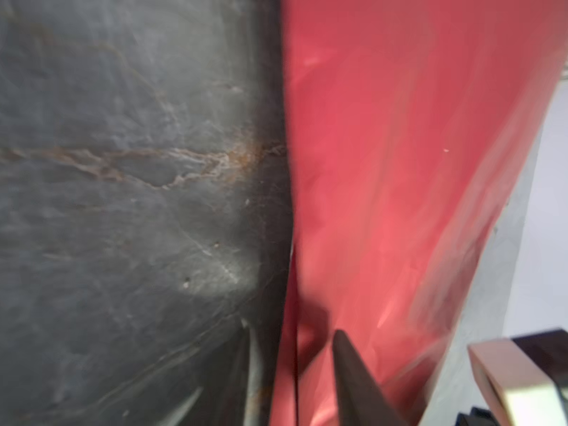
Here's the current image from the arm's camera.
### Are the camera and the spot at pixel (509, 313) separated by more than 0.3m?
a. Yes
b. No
a

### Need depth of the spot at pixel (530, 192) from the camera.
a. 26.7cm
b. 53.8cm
b

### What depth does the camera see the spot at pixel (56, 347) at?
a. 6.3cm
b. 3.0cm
a

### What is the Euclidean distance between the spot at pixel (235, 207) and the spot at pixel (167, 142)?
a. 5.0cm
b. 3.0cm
b

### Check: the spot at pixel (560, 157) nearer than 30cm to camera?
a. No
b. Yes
a

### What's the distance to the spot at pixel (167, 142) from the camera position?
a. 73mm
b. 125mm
a

